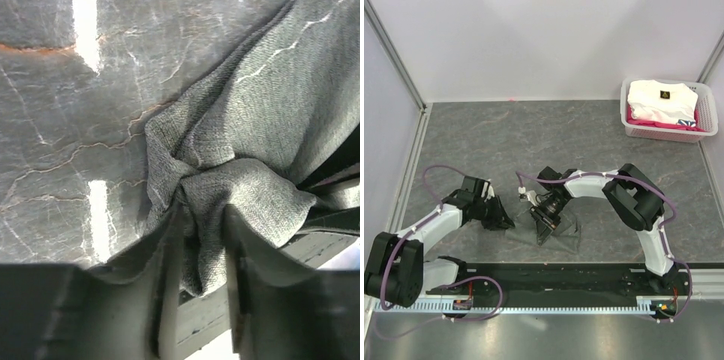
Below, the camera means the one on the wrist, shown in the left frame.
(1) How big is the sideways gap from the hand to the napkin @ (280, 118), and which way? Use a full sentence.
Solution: The lateral offset of the napkin @ (280, 118) from the gripper fingertips is 0.046 meters right.
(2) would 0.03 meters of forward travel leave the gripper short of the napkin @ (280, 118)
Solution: Yes.
